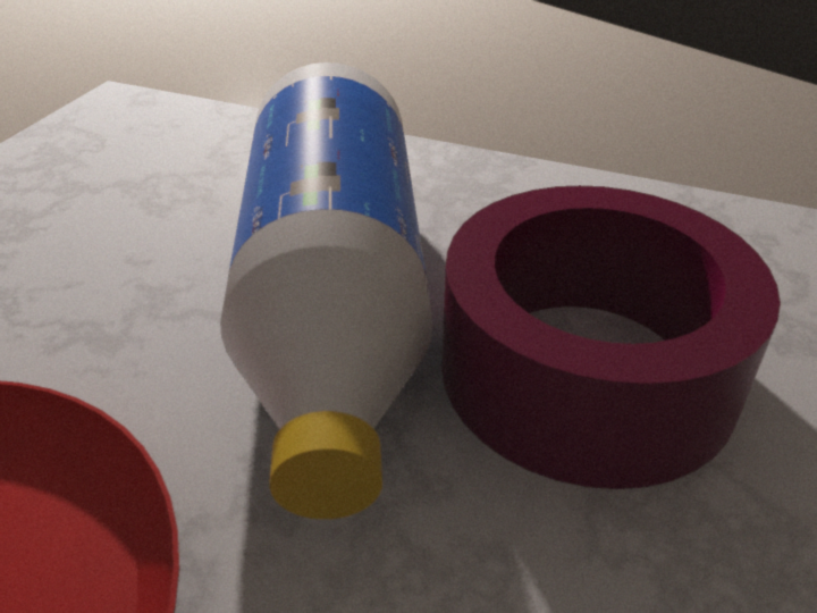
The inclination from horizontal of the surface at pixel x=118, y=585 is 0°.
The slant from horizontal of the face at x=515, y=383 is 90°.
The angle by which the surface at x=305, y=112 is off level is 13°.
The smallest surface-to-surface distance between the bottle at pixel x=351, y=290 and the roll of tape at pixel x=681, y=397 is 5 mm.
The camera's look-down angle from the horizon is 39°.
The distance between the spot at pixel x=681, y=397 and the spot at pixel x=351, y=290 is 101 mm.
